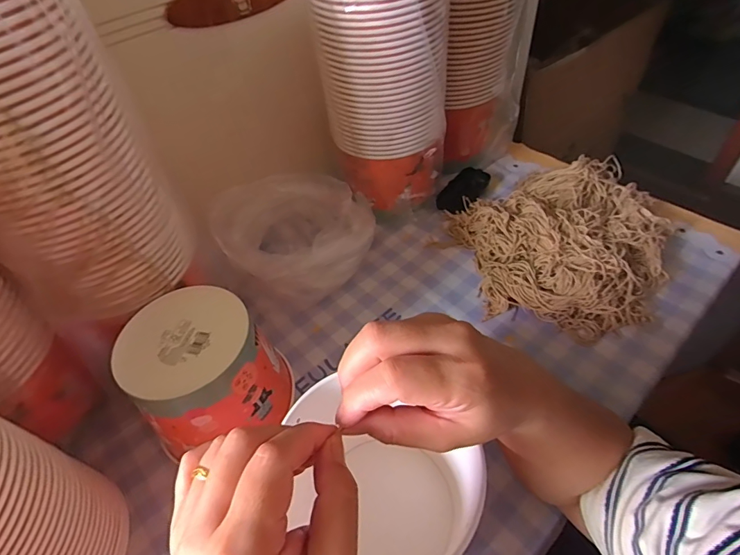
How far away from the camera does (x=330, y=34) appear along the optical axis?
18.88 inches

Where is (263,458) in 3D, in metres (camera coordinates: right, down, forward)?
(-0.046, 0.078, 0.183)

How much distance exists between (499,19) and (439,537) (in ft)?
2.124

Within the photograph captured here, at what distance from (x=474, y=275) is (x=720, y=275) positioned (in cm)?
33.8

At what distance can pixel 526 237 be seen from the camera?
57.9 cm

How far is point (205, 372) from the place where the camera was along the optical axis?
39.1cm

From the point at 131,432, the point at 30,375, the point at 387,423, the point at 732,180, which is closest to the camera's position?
the point at 387,423

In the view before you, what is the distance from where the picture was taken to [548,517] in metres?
0.402

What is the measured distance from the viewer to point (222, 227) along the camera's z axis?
575mm

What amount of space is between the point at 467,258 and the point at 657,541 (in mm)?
411

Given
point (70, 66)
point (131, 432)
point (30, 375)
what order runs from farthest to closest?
point (131, 432) → point (30, 375) → point (70, 66)

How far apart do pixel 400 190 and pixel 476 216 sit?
0.120 metres

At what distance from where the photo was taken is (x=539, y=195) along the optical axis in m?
0.635

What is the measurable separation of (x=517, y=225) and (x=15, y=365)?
58.2 cm

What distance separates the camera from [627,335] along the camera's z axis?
1.739 ft

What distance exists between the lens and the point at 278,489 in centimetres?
17.7

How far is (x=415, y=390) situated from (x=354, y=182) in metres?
0.517

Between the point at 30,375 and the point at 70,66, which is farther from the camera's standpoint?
the point at 30,375

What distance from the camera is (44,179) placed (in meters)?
0.328

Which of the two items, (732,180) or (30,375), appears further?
(732,180)

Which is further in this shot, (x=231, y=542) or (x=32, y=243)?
(x=32, y=243)

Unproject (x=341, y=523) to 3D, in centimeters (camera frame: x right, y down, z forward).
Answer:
(-1.3, 11.0, 19.0)

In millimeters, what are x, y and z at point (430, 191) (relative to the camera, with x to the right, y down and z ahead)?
(93, -132, 655)
